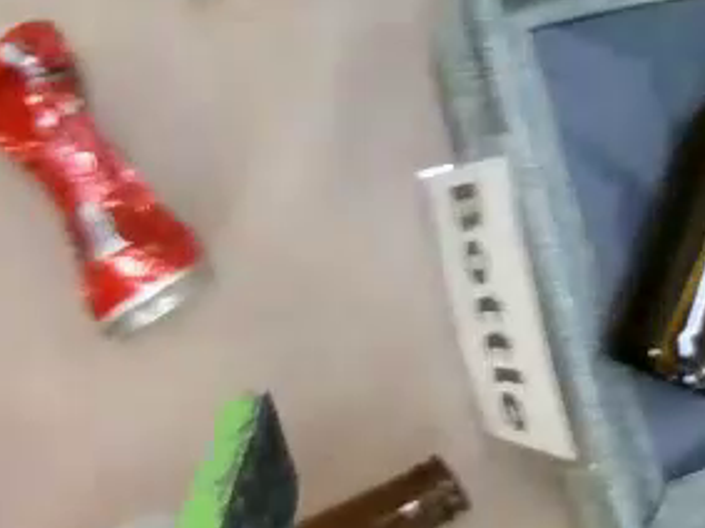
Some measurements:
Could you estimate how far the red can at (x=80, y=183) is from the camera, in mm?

334 mm

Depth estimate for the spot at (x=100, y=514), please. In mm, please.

377 mm

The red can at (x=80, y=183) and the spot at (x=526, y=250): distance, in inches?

6.6 in

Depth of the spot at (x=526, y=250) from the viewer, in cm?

30.0 cm

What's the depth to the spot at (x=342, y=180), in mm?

374 mm

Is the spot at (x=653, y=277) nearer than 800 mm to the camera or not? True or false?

true

